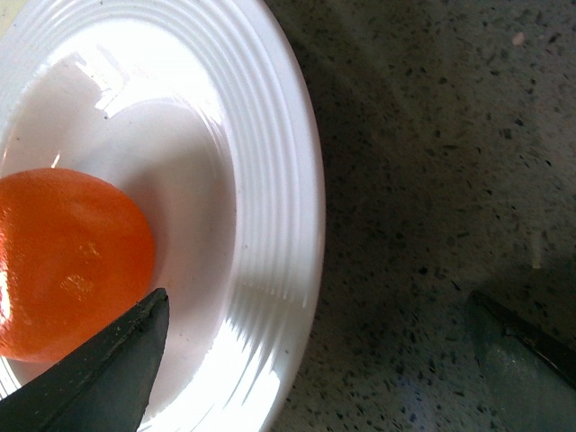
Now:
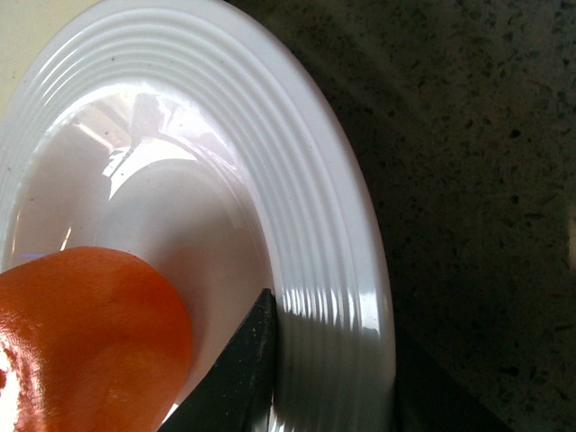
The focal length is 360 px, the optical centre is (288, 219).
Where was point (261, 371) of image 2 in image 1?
on the gripper
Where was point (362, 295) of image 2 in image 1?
moved
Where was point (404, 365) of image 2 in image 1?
on the gripper
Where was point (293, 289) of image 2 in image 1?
moved
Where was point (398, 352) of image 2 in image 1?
on the gripper
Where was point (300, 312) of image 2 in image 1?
moved
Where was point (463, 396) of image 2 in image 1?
on the gripper
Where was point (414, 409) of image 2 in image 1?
on the gripper
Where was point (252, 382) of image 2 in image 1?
on the gripper
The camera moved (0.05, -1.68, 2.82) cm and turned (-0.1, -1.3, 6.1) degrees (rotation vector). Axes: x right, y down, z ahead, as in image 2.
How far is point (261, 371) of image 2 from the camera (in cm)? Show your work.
In image 1: it moves with the camera, so can't triangulate
Estimated depth ≈ 7.1 cm
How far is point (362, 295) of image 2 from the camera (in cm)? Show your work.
In image 1: it moved, so can't triangulate
Estimated depth ≈ 7.1 cm
